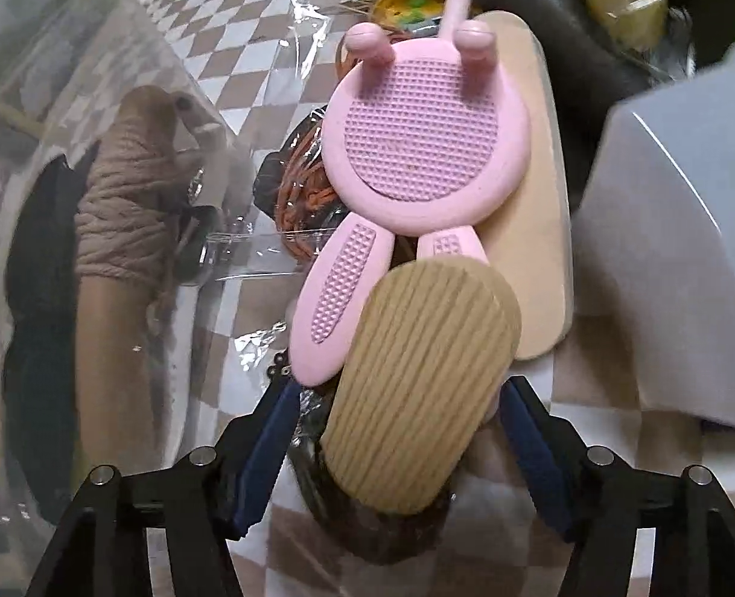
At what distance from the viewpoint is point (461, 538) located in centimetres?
12.7

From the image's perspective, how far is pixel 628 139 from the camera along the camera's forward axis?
0.065m

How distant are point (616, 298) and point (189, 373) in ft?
0.672

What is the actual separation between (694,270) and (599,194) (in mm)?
41

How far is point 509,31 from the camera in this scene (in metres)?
0.108

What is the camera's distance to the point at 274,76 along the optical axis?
23.1 centimetres

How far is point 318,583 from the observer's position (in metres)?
0.141

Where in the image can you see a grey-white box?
(729, 257)

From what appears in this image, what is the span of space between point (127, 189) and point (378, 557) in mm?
206

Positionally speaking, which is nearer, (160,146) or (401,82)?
(401,82)

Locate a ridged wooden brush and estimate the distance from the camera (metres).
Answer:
[415, 389], 0.095 metres

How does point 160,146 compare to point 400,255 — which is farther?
point 160,146

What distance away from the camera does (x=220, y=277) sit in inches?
7.79

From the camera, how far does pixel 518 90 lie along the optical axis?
10.6 centimetres

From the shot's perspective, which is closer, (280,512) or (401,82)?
(401,82)

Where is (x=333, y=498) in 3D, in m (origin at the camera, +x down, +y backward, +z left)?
(0.088, -0.148, 0.016)

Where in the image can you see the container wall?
(66, 172)

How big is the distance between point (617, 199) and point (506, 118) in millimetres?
44

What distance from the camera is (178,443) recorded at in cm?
17.7

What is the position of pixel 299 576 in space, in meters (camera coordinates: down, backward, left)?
(0.136, -0.145, 0.037)
